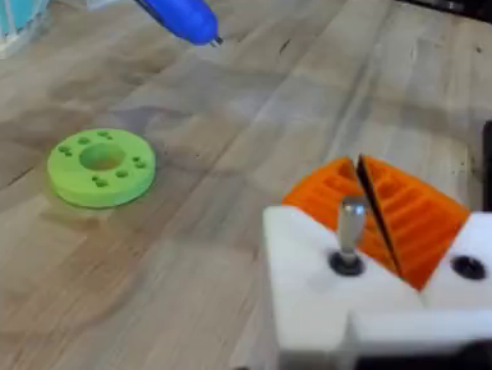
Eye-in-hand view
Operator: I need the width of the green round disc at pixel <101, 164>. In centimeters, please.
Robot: To grasp the green round disc at pixel <101, 164>, the gripper must open about 9 cm.
